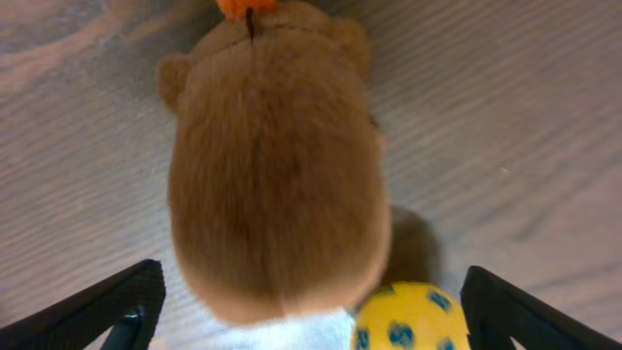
- How close are the fingertips to the brown teddy bear, distance-wise? Round it.
- 2 cm
